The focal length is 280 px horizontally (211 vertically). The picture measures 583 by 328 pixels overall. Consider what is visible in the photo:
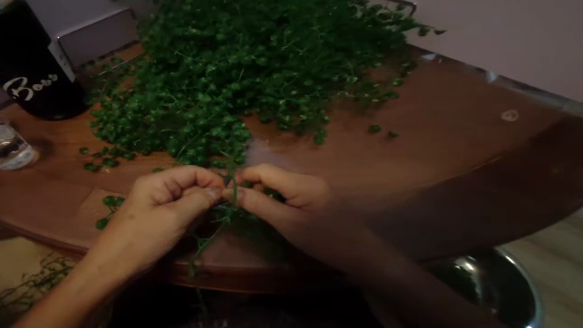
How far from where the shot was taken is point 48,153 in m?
0.278

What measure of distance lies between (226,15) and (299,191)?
0.956 feet

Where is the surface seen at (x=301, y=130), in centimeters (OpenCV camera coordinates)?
(1.1, -5.7, 38.5)

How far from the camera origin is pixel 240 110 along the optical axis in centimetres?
36.2

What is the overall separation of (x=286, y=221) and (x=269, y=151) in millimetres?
164

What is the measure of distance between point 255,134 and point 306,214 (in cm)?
19.6

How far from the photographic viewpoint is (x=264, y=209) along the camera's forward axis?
0.213m

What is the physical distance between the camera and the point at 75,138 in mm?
305

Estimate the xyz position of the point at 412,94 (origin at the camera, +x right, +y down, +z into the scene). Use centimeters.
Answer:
(15.8, -13.0, 45.8)

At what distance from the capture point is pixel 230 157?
0.293 meters

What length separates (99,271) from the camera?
0.152 metres

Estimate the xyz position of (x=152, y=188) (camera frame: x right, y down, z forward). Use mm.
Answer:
(-93, 24, 180)

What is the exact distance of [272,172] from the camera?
0.709 ft

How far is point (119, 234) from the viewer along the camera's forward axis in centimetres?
15.8

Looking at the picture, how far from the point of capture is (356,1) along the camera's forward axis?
0.442 m
